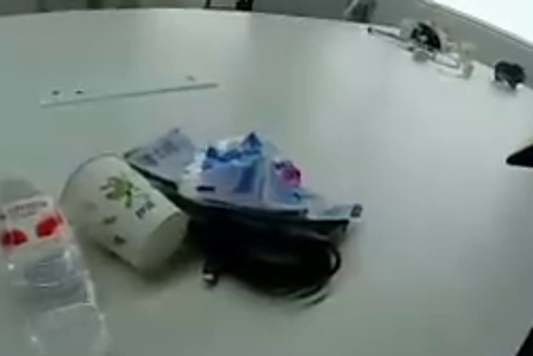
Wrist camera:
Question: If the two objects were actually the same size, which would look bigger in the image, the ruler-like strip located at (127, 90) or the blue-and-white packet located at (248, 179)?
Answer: The blue-and-white packet

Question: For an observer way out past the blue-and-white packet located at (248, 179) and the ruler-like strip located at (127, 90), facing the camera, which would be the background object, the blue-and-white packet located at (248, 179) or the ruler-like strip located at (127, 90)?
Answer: The blue-and-white packet

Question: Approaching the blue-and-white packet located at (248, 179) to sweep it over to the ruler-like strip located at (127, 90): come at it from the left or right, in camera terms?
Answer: Right

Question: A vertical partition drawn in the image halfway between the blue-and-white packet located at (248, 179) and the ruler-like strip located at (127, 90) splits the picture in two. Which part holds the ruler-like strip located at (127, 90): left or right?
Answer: Left

